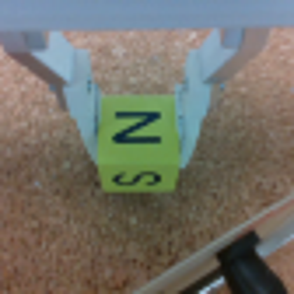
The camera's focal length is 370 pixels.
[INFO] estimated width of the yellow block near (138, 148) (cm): 3
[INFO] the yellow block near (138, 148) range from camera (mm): 165
